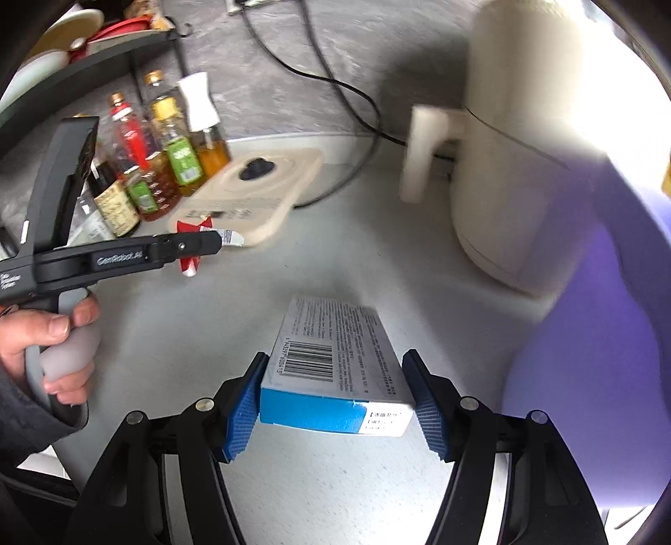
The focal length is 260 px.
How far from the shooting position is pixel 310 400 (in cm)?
8.5

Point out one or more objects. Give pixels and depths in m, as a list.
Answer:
- bench [293,268]: 0.249 m
- blue-and-white box [335,368]: 0.105 m

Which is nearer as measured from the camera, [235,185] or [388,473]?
[388,473]

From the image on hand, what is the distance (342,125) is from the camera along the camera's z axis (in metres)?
0.35

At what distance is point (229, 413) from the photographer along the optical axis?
0.07 meters

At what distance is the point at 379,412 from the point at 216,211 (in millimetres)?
295

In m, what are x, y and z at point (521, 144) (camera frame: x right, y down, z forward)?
(0.126, -0.096, 0.120)

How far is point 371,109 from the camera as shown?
0.31 meters

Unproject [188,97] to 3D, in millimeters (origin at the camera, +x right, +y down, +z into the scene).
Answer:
(-231, -297, 272)

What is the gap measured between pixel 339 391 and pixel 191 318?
0.638 feet

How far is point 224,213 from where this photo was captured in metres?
0.28

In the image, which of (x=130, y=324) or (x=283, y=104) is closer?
(x=130, y=324)

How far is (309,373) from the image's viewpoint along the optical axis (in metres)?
0.10

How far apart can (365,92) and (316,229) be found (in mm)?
227

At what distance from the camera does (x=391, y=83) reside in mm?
272

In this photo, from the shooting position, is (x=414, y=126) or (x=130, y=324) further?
(x=130, y=324)

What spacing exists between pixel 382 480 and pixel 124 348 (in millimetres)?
277

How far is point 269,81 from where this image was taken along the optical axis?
0.996 feet
